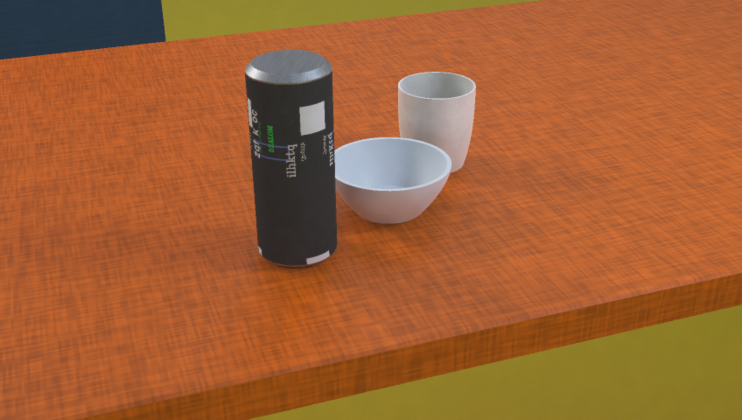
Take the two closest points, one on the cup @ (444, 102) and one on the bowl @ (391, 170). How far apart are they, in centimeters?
1.2
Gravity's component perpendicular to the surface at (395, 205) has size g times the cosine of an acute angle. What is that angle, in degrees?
64
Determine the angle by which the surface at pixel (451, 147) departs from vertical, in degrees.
7
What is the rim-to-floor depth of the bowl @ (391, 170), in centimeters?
3.1
